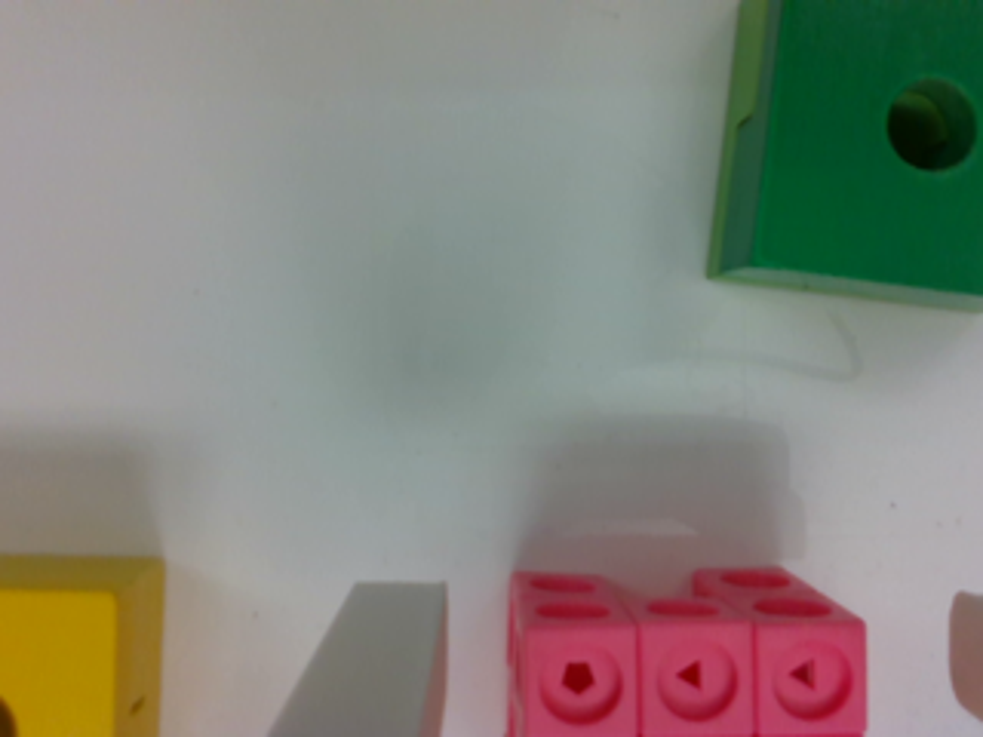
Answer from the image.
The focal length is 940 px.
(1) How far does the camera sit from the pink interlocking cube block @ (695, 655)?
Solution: About 15.5 centimetres
